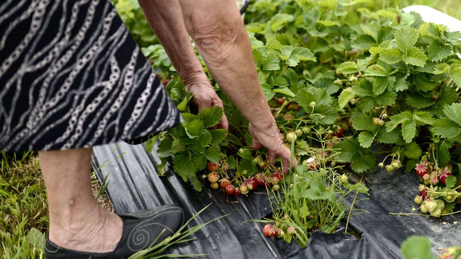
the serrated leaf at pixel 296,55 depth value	1.157m
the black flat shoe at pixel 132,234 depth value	0.946m
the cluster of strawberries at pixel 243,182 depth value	1.068m
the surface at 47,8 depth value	0.769m
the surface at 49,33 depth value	0.777m
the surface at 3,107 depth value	0.791m
